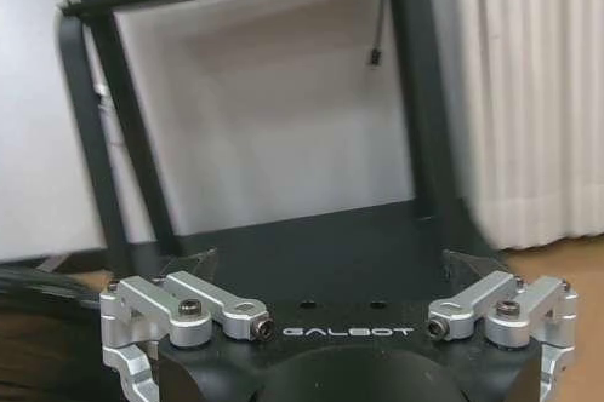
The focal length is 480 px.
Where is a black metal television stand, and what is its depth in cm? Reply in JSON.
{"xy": [375, 251], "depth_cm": 85.7}
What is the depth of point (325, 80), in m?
0.97
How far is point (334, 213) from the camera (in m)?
1.02
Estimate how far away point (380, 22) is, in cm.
85.1
